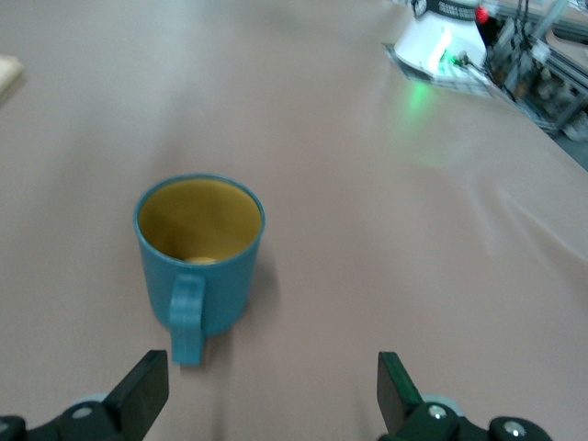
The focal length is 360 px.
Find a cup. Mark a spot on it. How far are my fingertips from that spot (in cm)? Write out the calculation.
Where the fingertips would meet: pixel (274, 358), depth ≈ 16.4 cm
Cup: pixel (197, 253), depth ≈ 29.8 cm
Forward = object depth - fingertip depth = 29.8 - 16.4 = 13.4 cm
Right of the fingertips ≈ -7.2 cm
Down from the fingertips ≈ -3.8 cm
Distance = √(forward² + right² + down²) = √(13.4² + (-7.2)² + (-3.8)²) = 15.7 cm
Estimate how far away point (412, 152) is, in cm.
54.3
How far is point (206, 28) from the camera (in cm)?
73.9
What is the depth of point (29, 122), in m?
0.401
